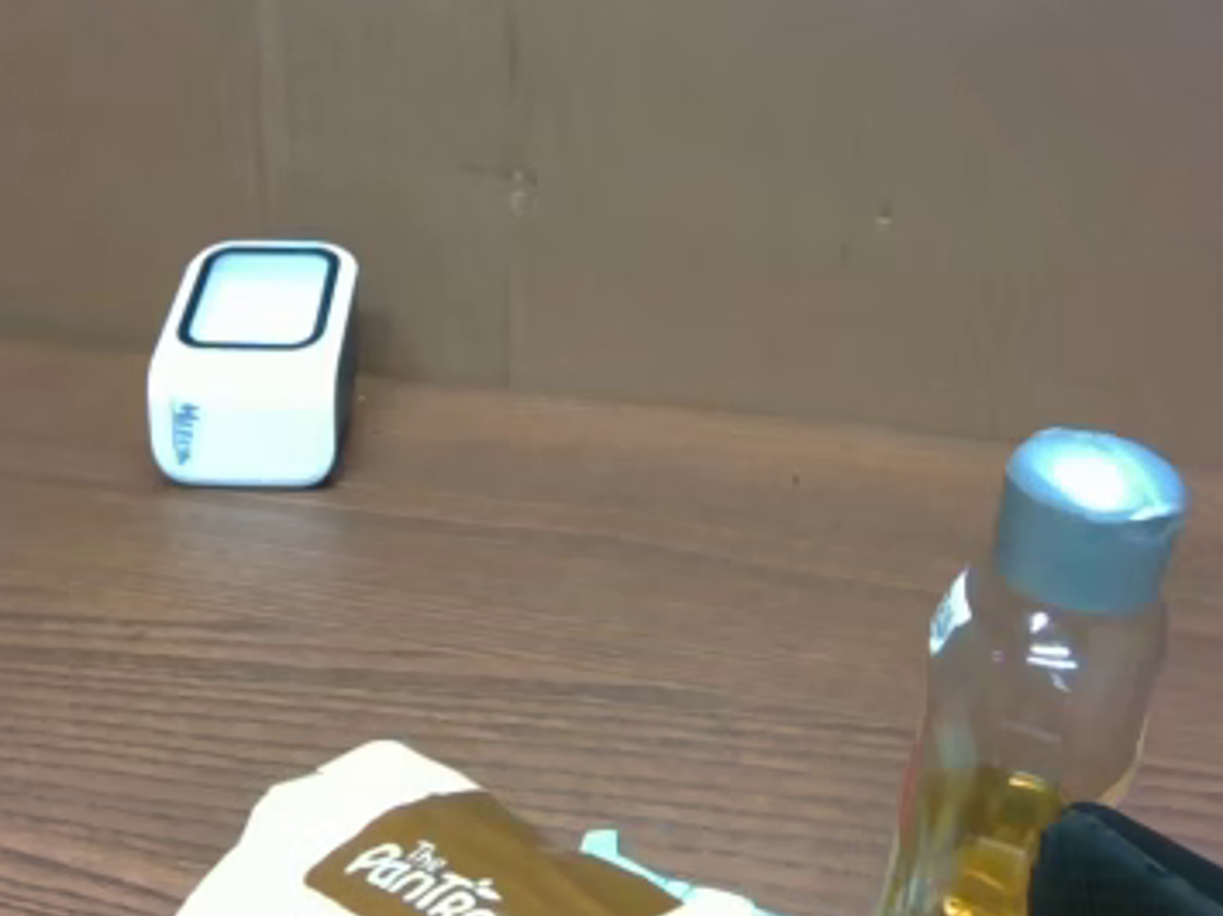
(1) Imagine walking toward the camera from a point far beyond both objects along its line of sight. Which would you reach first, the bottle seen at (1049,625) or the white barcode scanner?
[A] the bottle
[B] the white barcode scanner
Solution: B
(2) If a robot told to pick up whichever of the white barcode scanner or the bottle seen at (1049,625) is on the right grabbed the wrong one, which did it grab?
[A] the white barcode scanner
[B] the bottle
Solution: A
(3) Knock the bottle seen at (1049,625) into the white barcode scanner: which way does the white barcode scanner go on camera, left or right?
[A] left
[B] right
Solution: A
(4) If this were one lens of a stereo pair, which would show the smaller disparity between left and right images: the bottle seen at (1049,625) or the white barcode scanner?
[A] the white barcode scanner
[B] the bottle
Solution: A
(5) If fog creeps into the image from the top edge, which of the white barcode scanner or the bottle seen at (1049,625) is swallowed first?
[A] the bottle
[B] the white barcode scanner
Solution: B
